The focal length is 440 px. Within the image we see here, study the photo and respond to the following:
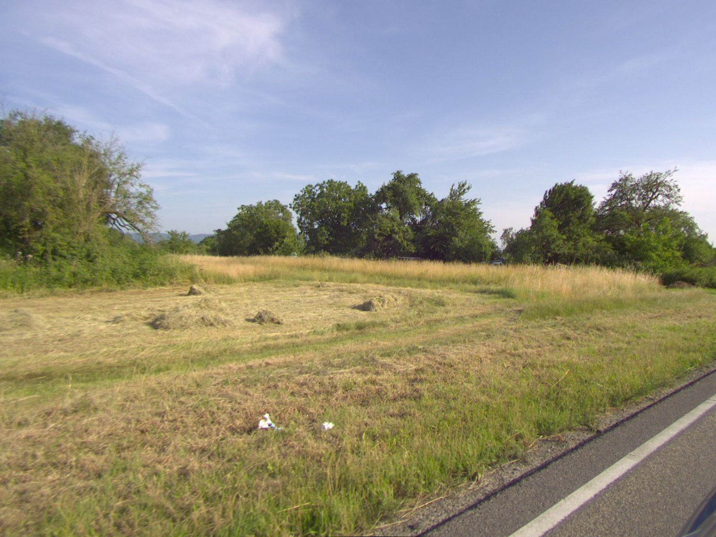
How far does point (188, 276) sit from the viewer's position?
2398cm

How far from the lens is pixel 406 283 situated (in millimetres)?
24341

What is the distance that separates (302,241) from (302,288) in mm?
36346

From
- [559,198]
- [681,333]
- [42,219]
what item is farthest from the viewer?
[559,198]

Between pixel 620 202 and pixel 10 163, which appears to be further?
pixel 620 202

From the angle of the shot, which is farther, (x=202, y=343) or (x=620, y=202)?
(x=620, y=202)

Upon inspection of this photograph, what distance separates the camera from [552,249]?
3724 centimetres

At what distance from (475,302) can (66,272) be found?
16.5 m

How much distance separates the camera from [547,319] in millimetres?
12535

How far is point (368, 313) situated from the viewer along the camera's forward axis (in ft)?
47.3

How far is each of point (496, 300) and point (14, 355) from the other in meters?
13.7

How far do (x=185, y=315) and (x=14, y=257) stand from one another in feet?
45.3

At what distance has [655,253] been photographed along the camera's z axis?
123ft

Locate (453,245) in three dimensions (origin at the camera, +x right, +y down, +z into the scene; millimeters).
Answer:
(9142, -2074, 41742)

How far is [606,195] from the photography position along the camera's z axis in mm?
46475

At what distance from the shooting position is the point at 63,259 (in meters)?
20.1

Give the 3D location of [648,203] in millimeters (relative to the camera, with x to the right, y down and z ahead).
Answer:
(30307, -6478, 45030)

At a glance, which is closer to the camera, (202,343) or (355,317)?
(202,343)

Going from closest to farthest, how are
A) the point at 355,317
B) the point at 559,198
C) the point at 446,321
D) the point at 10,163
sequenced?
the point at 446,321 < the point at 355,317 < the point at 10,163 < the point at 559,198

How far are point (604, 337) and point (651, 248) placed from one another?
116 ft

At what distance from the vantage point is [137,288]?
2128 cm

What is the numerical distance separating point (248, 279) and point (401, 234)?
24433 millimetres

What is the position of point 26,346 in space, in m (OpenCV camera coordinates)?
(-6.47, 1.46, 8.98)
